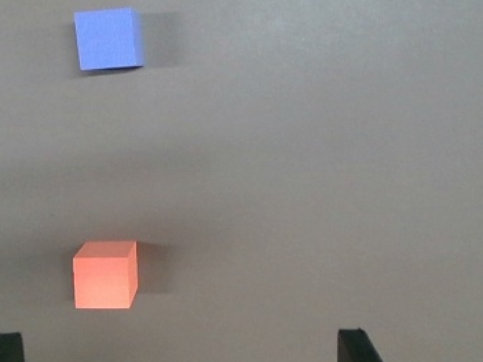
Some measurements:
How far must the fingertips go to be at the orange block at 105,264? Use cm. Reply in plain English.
Distance from the claw tips to the orange block at 105,264 is estimated at 44.5 cm.

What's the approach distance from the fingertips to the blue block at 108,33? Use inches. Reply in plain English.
Counting only the direction the gripper points, the blue block at 108,33 is ahead of the jaw tips by 15.9 in.

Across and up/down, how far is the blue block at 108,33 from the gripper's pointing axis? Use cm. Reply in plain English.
Aligning the claw with the blue block at 108,33 in the tool frame takes 9.8 cm to the left and 13.1 cm up.

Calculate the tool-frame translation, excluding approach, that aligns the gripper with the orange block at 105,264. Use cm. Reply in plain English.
To center the orange block at 105,264 on the tool axis, the gripper moves 10.9 cm to the left and 12.0 cm down.

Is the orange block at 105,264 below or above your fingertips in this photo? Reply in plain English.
The orange block at 105,264 appears above the fingertips in the photo.

